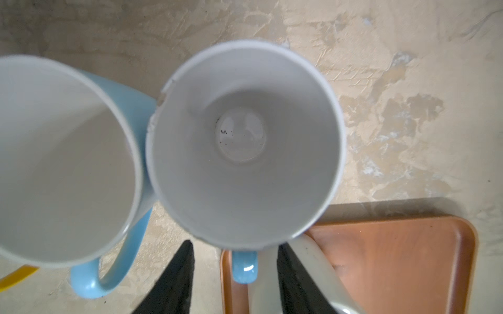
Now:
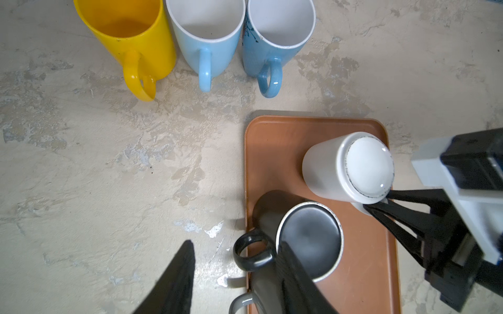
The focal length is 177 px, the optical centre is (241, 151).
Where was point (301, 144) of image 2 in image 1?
hidden
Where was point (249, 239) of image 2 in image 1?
out of view
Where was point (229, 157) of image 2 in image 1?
[203, 280]
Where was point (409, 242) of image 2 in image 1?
moved
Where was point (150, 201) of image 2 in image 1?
out of view
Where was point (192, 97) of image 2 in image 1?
hidden
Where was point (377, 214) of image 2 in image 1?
moved
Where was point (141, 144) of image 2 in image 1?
hidden
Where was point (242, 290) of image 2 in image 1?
out of view
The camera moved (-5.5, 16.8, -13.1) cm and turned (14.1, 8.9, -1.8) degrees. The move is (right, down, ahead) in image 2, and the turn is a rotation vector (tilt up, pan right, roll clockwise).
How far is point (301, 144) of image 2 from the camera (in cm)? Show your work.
Same point in image 1: hidden, so can't triangulate
Depth ~ 30.1 cm
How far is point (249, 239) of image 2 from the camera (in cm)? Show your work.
Same point in image 1: out of view, so can't triangulate
Depth ~ 24.9 cm
